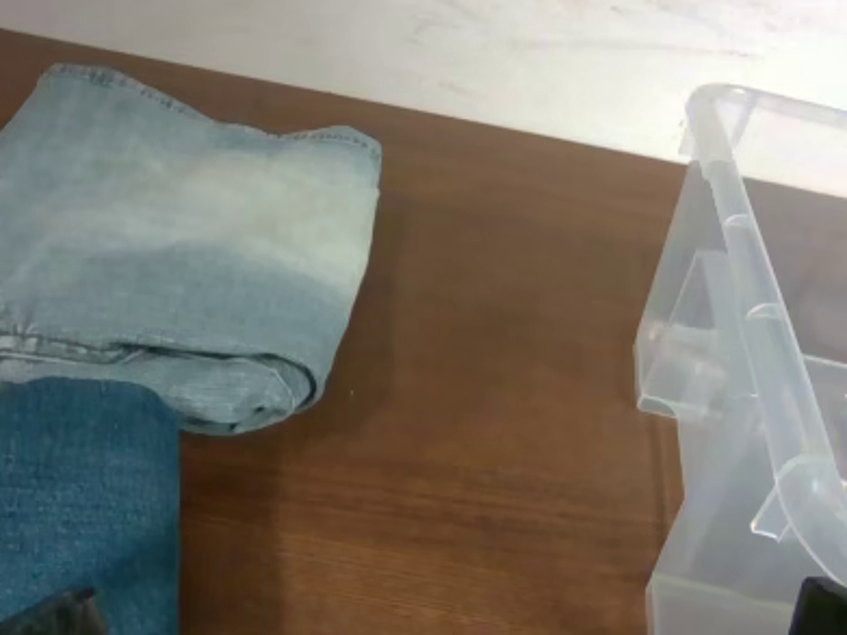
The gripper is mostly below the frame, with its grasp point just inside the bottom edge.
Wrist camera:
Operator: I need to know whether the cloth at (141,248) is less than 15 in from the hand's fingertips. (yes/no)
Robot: yes
